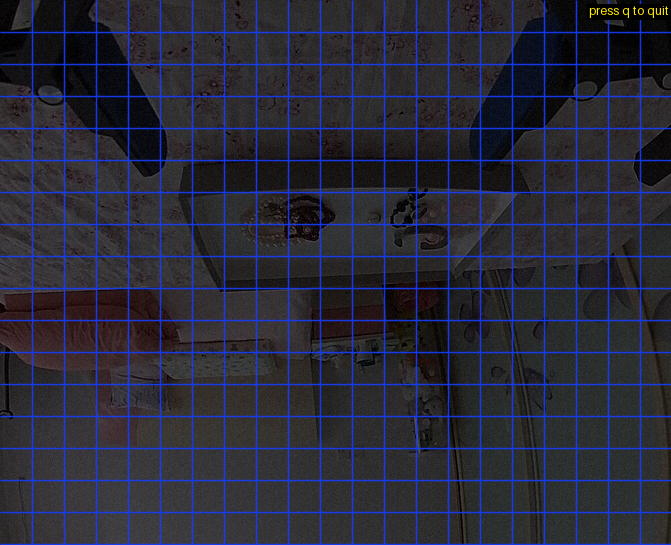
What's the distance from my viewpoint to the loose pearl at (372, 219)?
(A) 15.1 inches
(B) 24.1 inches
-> (A) 15.1 inches
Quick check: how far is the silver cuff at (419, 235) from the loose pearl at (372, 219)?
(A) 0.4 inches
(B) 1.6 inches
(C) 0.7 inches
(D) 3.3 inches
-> (D) 3.3 inches
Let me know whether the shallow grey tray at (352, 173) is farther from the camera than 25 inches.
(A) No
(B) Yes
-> (A) No
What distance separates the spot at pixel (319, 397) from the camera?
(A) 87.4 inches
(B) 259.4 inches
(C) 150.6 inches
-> (A) 87.4 inches
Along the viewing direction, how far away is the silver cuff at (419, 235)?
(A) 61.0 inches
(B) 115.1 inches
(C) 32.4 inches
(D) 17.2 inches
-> (D) 17.2 inches
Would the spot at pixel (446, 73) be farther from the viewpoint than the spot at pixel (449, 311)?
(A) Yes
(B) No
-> (B) No
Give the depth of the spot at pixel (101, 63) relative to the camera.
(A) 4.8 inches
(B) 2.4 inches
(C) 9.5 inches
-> (B) 2.4 inches
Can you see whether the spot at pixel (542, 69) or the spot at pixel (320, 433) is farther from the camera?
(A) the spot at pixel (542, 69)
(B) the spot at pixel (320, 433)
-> (B) the spot at pixel (320, 433)
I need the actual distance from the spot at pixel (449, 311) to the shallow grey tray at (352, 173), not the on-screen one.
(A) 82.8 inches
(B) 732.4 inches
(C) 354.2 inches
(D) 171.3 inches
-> (A) 82.8 inches
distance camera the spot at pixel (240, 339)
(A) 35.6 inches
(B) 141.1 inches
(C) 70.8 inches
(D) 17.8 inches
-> (C) 70.8 inches
